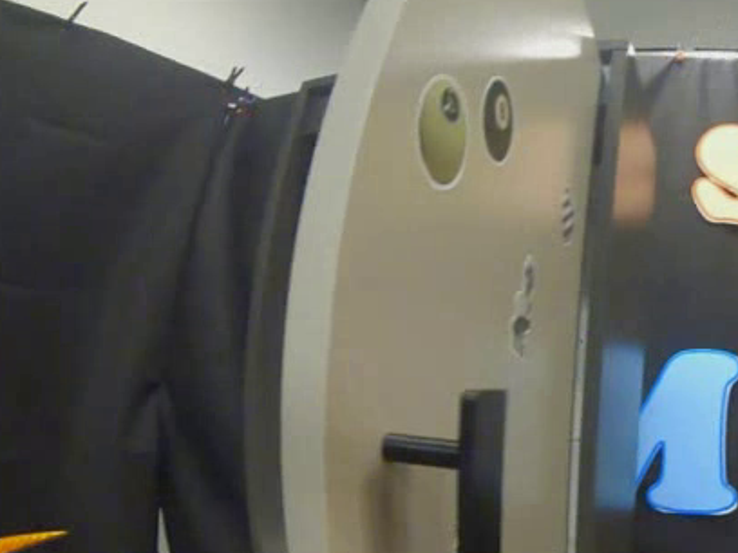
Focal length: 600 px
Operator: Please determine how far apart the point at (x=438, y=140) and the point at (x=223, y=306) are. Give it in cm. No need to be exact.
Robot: 114
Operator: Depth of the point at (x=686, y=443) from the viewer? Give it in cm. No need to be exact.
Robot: 84
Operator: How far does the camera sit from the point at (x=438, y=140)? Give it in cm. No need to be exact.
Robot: 23
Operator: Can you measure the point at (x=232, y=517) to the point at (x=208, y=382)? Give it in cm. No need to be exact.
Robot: 32
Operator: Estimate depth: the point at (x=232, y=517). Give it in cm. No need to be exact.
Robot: 113
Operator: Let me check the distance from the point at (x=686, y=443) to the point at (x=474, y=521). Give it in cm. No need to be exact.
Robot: 88
